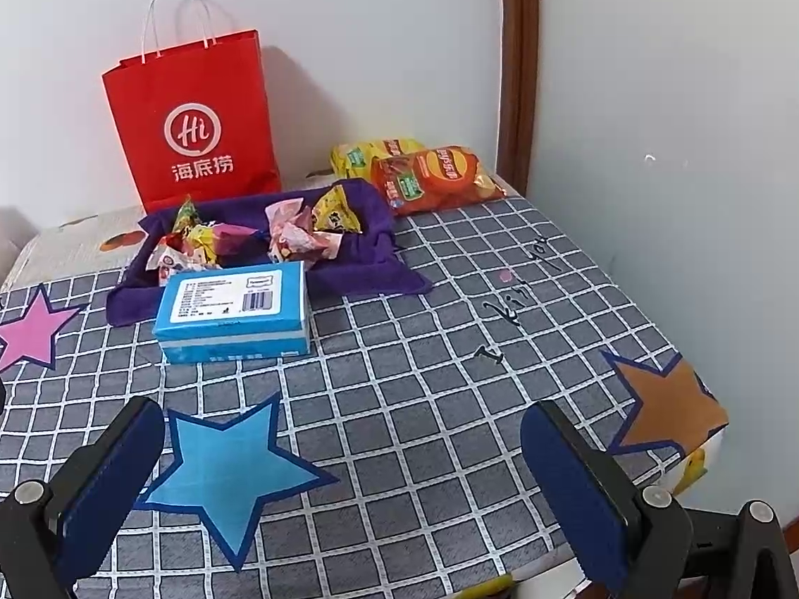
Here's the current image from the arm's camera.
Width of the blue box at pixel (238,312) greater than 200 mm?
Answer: no
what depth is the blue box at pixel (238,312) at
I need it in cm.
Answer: 41.4 cm
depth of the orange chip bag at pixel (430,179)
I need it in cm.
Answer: 62.6 cm
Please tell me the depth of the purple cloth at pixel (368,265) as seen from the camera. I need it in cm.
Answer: 48.9 cm
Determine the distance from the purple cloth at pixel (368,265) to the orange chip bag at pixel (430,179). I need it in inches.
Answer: 8.5 in
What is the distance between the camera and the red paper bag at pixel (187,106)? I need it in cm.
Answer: 55.2 cm
